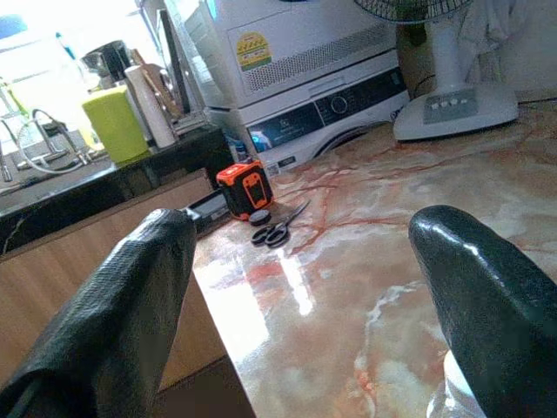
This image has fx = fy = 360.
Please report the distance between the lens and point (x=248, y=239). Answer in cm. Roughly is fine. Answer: 61 cm
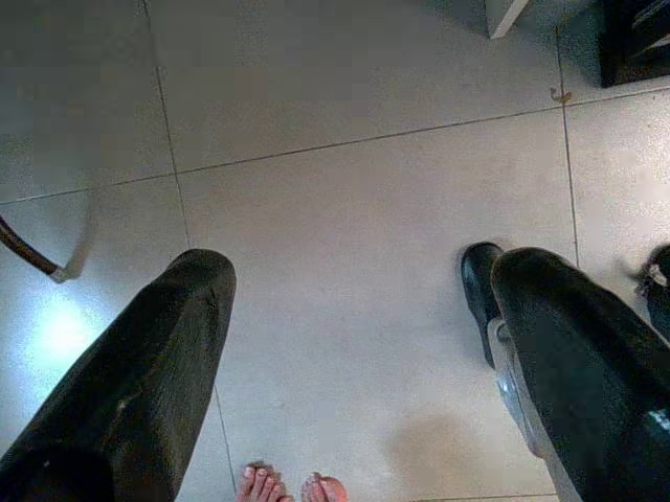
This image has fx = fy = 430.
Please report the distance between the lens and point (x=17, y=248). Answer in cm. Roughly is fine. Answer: 69 cm
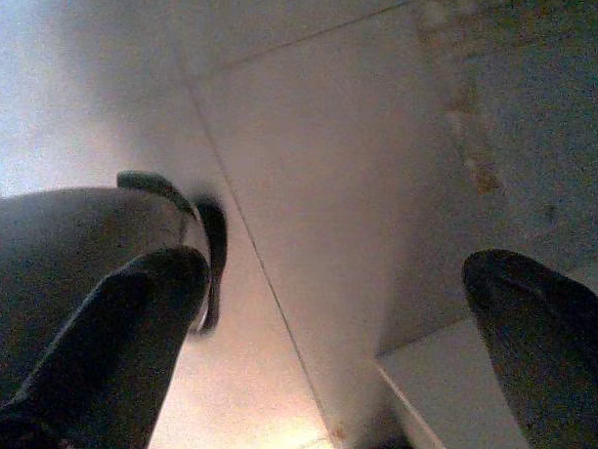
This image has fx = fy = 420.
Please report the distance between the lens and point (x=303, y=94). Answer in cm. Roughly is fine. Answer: 61 cm
